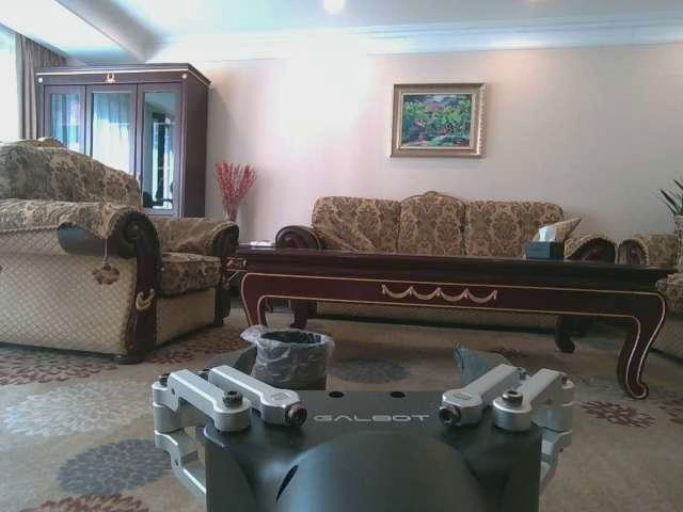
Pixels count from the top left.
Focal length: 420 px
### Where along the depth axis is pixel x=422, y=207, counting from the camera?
3.494 meters.

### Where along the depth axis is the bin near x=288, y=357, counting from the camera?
1.146 meters.

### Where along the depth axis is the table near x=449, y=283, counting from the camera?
1.668 meters.

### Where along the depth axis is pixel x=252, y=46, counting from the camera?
3.975 meters.

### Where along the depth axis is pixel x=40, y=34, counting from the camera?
3.758 meters.

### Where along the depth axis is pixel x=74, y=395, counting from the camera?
1.400 meters.

